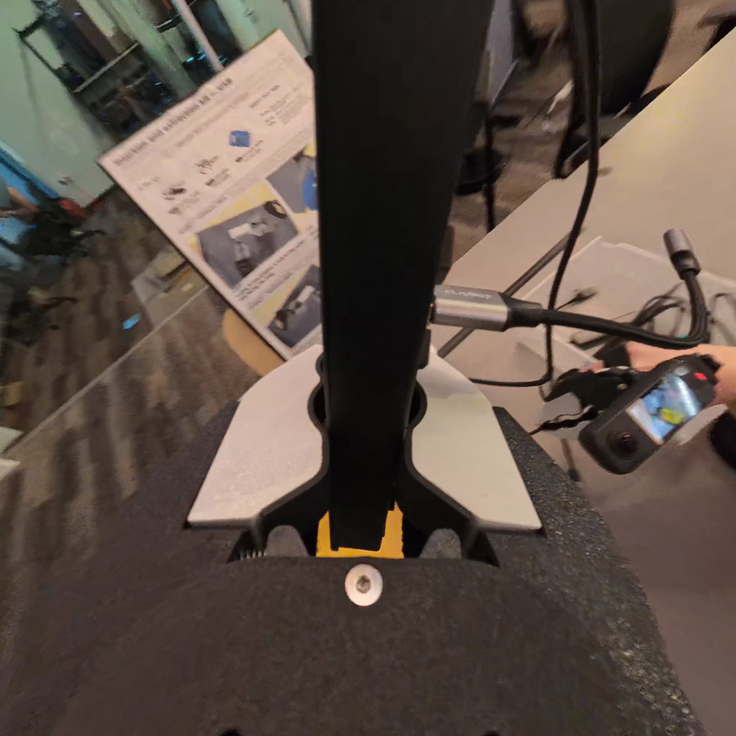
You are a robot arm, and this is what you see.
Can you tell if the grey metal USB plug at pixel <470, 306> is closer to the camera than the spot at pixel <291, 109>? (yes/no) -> yes
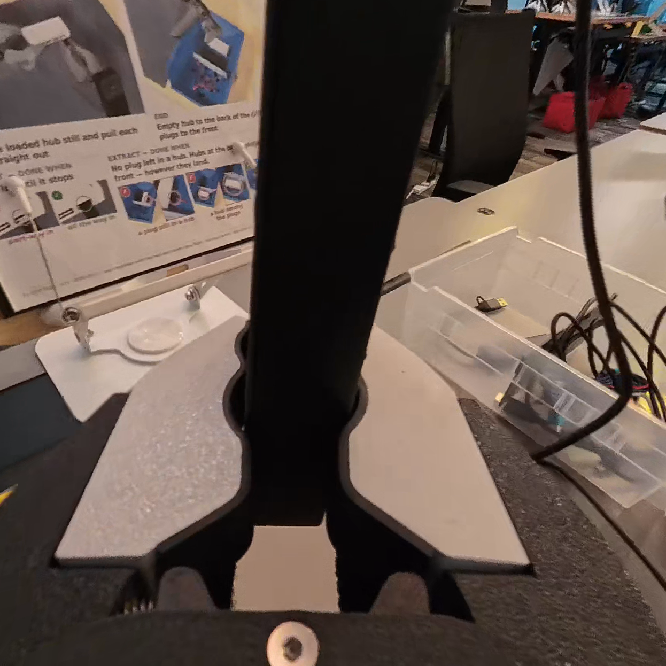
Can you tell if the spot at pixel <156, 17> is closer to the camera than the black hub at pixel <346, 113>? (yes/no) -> no
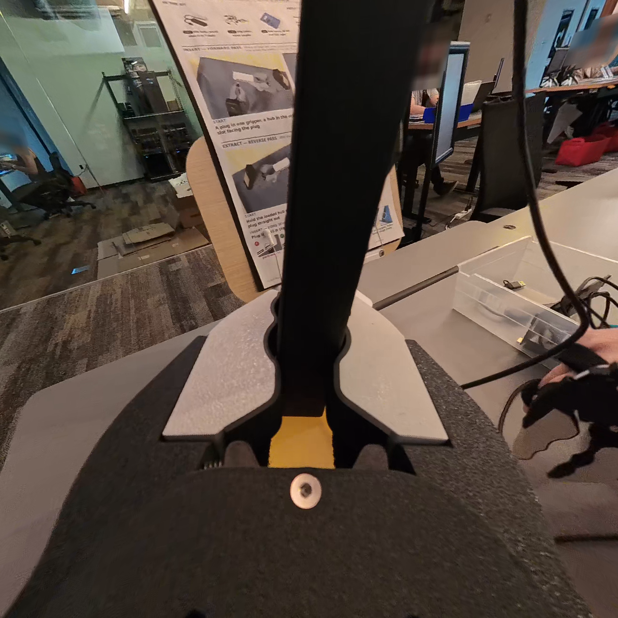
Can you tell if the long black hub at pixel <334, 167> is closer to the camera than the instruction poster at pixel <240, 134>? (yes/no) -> yes
